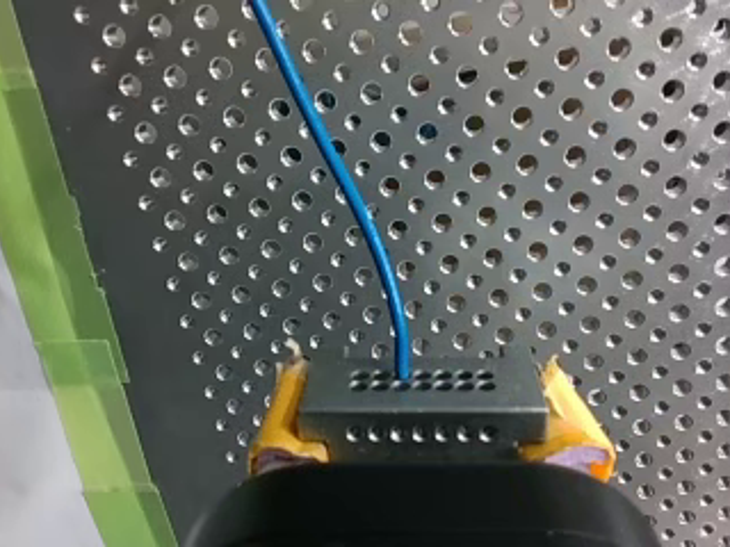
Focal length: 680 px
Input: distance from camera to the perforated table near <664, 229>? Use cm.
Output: About 29.5cm
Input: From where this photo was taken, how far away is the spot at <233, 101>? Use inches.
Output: About 11.7in
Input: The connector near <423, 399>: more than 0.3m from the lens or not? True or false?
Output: False
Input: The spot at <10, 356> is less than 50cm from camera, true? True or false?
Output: True
